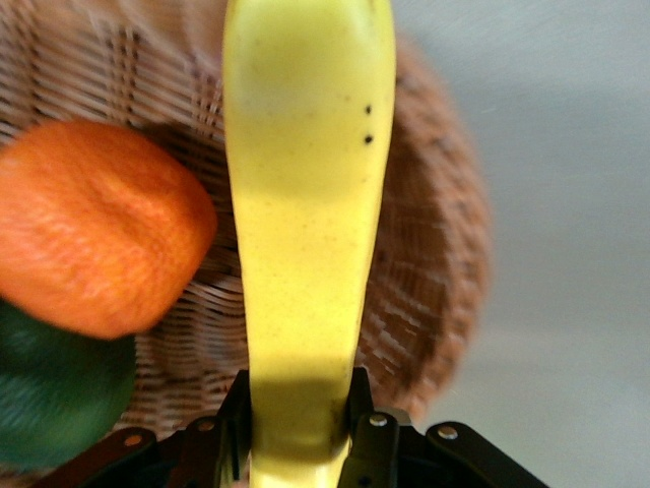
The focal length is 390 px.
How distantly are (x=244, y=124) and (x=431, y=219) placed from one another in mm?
83

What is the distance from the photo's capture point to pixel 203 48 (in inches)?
5.41

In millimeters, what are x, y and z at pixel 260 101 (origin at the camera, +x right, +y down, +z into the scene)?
(-13, -27, 74)

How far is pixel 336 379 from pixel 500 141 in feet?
0.47

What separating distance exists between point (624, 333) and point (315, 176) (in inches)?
11.48

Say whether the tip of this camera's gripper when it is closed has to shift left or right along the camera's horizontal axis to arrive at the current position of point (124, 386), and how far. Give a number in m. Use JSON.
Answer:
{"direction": "left", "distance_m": 0.079}

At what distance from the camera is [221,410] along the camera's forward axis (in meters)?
0.13

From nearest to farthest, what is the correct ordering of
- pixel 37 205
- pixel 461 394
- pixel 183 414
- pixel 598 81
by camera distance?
pixel 37 205 → pixel 598 81 → pixel 183 414 → pixel 461 394

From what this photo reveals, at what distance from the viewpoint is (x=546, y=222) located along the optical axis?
220 mm

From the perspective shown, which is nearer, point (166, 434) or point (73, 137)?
point (73, 137)

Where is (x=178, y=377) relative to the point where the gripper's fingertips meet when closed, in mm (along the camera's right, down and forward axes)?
(-71, 13, 52)

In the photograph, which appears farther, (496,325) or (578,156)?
(496,325)

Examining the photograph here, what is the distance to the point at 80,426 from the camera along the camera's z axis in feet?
0.51

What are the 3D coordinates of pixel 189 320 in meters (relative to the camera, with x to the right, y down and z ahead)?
(-0.071, 0.039, 0.203)

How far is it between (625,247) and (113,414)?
0.29m

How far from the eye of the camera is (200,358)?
216mm

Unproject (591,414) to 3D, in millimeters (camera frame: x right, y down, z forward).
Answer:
(211, 135, 311)

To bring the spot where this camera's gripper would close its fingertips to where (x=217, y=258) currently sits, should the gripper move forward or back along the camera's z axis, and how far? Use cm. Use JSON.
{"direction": "forward", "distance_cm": 2.6}

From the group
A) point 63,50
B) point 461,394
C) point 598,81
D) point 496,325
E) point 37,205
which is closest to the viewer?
point 37,205

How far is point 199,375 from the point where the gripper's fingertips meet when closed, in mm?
83

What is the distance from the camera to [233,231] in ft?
0.60

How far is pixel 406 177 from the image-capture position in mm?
139

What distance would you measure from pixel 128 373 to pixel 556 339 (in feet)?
0.86

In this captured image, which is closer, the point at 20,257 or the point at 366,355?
the point at 20,257

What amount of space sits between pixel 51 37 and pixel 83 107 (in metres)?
0.02

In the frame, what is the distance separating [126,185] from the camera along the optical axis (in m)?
0.12

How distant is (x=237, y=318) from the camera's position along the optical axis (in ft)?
0.68
